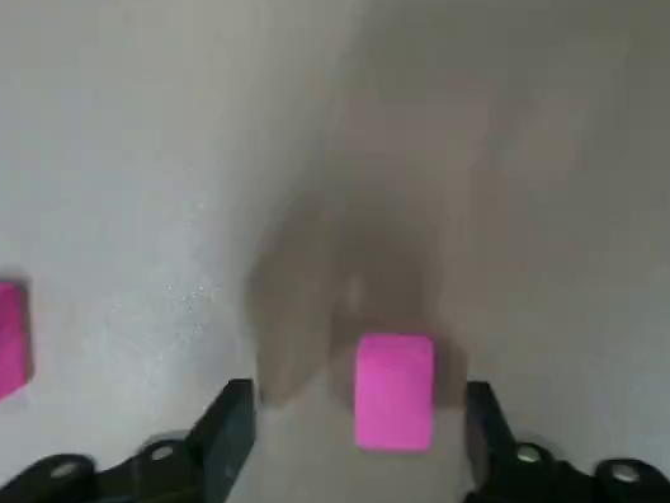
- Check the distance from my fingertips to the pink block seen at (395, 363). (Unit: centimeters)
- 2.2 cm.
